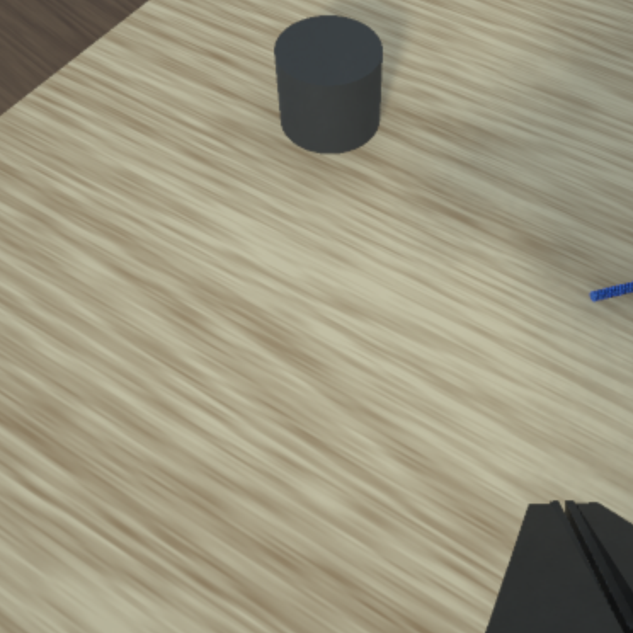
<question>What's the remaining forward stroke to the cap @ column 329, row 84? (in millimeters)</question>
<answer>That'd be 114 millimeters.</answer>
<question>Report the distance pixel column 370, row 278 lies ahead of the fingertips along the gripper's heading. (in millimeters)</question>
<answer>100 millimeters more.</answer>
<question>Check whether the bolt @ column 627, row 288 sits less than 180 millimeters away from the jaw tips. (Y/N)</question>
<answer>Y</answer>
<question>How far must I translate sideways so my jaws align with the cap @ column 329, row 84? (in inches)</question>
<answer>Estimate: 1.6 inches to the left.</answer>
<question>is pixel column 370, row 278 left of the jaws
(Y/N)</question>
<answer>Y</answer>
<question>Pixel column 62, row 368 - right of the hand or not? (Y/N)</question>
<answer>N</answer>
